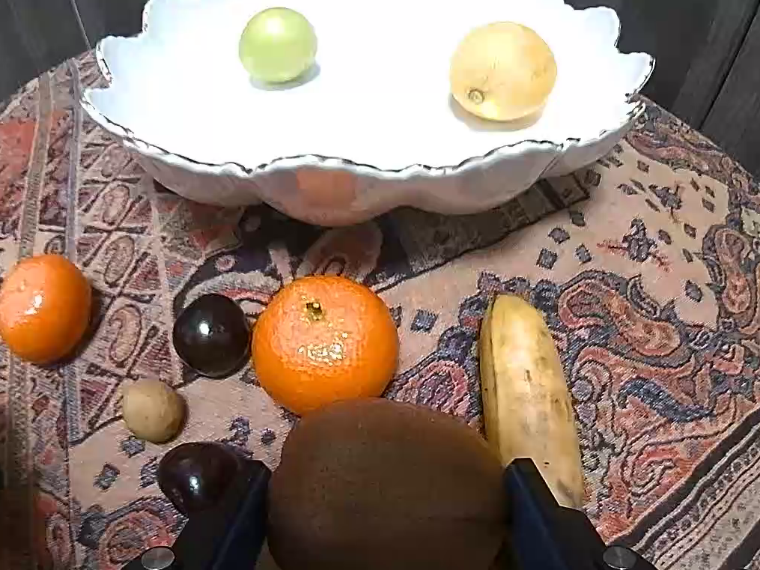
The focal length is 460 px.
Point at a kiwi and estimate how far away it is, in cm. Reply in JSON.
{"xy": [386, 496], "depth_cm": 9.5}
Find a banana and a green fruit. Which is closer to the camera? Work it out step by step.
Banana: at (523, 385), depth ≈ 13.7 cm
Green fruit: at (278, 43), depth ≈ 21.1 cm
Comparison: 13.7 < 21.1
Closer to the camera: banana
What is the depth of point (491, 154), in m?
0.123
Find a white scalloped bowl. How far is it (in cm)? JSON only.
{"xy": [370, 135], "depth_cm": 22.0}
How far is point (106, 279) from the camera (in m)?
0.182
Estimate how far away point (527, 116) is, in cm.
20.8
